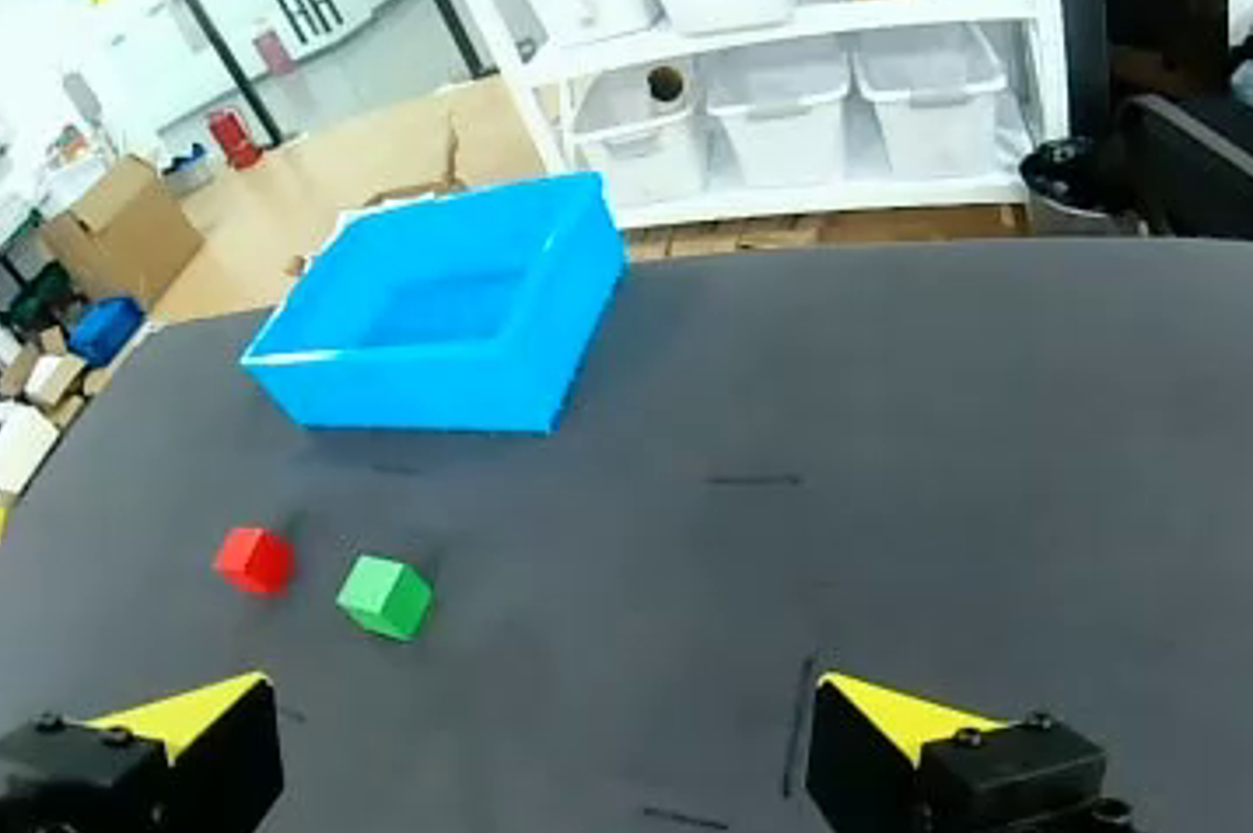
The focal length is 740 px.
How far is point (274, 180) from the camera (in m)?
3.272
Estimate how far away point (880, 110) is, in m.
1.267
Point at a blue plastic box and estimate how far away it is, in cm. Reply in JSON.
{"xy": [449, 313], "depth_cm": 54.3}
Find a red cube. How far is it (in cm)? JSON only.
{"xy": [253, 558], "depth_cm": 40.4}
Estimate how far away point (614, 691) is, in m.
0.295
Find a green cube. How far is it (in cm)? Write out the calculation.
Pixel: (386, 593)
Edges: (347, 577), (425, 616)
Size in the image = √((425 - 347)² + (616 - 577)²) = 87 px
Physical size ≈ 4.4 cm
Depth = focal length · physical size / size in the image = 740 · 4.4 / 87 = 37.4 cm
